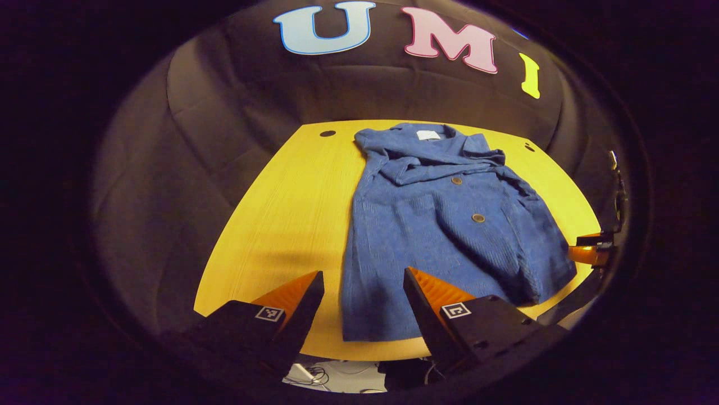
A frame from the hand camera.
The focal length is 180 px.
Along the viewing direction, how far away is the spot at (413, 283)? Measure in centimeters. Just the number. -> 11.4
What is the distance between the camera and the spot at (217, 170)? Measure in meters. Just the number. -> 0.582
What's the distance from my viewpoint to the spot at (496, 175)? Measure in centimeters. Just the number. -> 32.3
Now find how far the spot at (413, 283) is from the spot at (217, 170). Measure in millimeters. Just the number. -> 839
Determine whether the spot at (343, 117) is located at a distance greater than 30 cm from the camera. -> Yes.
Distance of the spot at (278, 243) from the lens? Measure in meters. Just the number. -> 0.268
